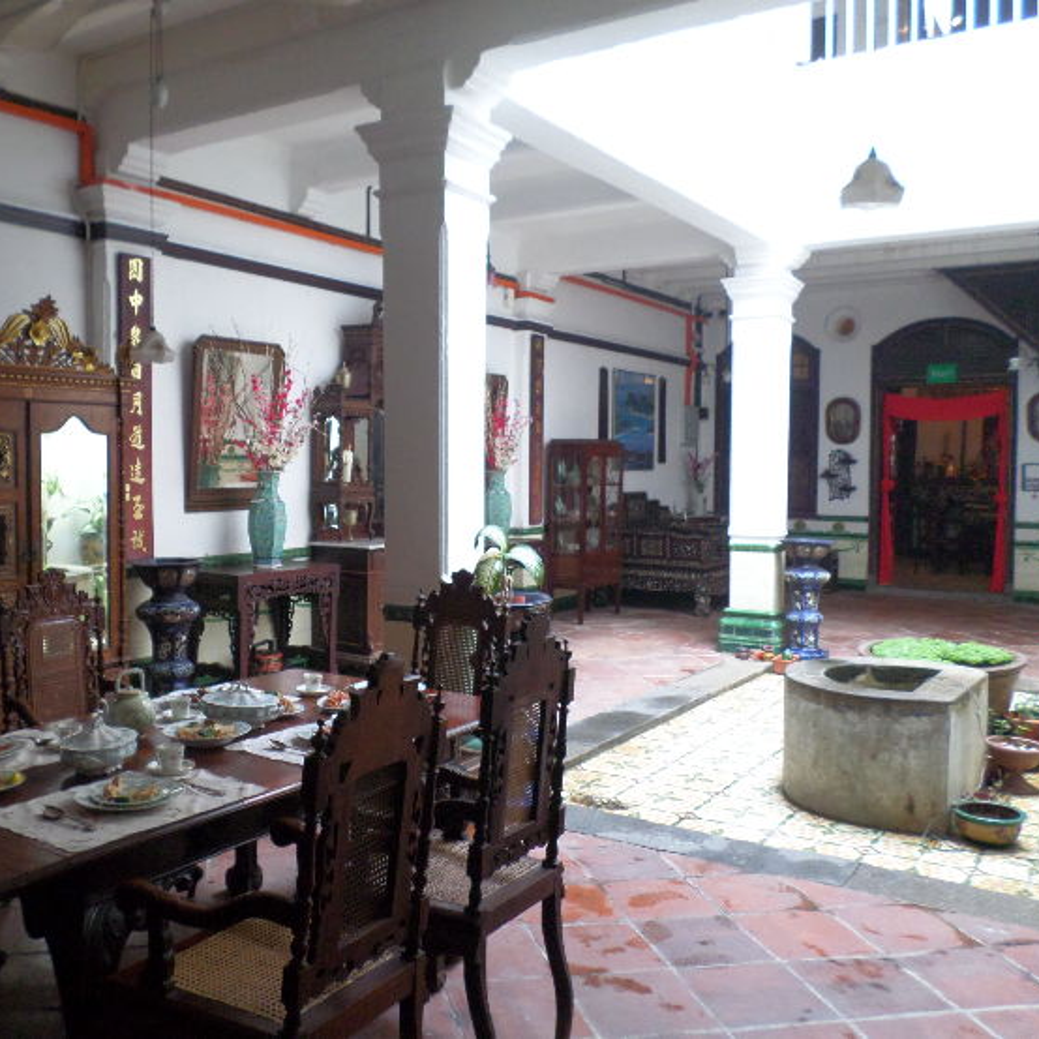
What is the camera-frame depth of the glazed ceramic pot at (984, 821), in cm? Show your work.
Opposite edges: (951, 817), (1022, 829)
Physical size across the view ≈ 30.9 cm
Size in the image = √((1022 - 951)² + (829 - 817)²) = 72 px
Focal length ≈ 1000 px
Distance = focal length × physical size / size in the image = 1000 × 30.9 / 72 = 429.2 cm
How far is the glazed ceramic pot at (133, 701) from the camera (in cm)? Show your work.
Opposite edges: (139, 667), (139, 735)
Physical size across the view ≈ 19.2 cm
Size in the image = 735 - 667 = 68 px
Distance = focal length × physical size / size in the image = 1000 × 19.2 / 68 = 282.4 cm
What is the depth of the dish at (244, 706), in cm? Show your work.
Opposite edges: (200, 696), (280, 709)
Physical size across the view ≈ 22.9 cm
Size in the image = √((280 - 200)² + (709 - 696)²) = 81 px
Distance = focal length × physical size / size in the image = 1000 × 22.9 / 81 = 282.7 cm
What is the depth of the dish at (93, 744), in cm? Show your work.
Opposite edges: (58, 744), (138, 744)
Physical size across the view ≈ 19.2 cm
Size in the image = 138 - 58 = 80 px
Distance = focal length × physical size / size in the image = 1000 × 19.2 / 80 = 240.0 cm
